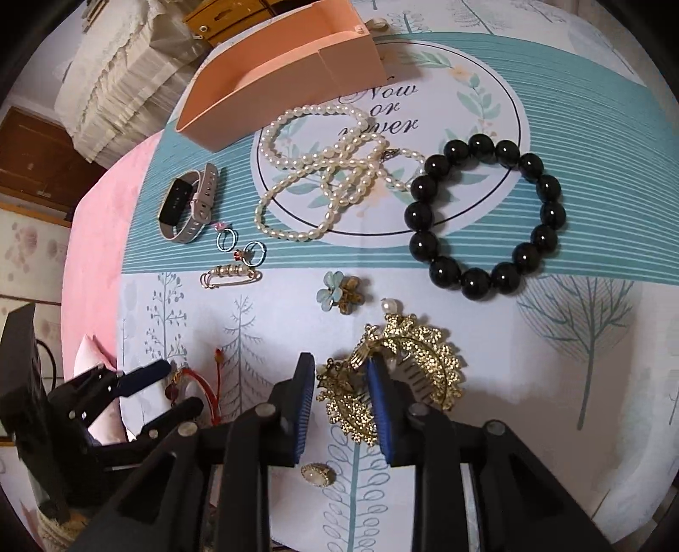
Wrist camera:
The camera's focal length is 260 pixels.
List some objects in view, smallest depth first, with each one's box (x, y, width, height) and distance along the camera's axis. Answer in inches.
- black bead bracelet: [404, 134, 162, 166], 4.1 in
- gold hair claw clip: [317, 312, 145, 134], 4.8 in
- small flower hair clip: [316, 271, 48, 44], 5.3 in
- pearl necklace: [254, 104, 171, 138], 5.7 in

